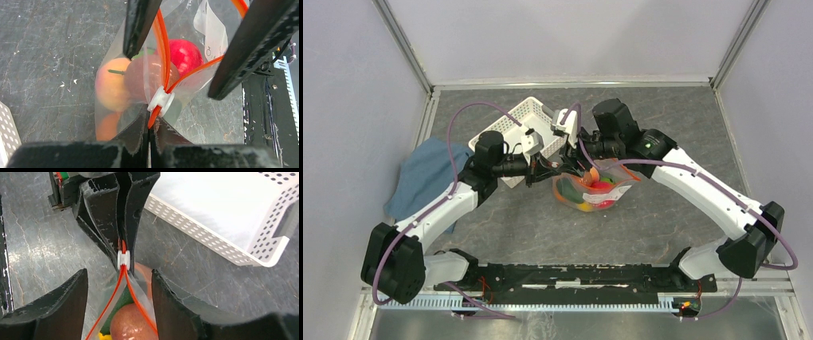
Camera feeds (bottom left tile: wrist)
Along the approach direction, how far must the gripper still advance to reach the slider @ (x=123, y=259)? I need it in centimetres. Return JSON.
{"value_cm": 2.6}
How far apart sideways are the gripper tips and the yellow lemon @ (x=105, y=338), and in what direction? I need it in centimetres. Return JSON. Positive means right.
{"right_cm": -2.2}
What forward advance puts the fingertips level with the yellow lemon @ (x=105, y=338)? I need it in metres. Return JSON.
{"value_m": 0.013}
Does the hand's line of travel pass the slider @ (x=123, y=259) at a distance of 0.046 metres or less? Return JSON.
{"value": true}
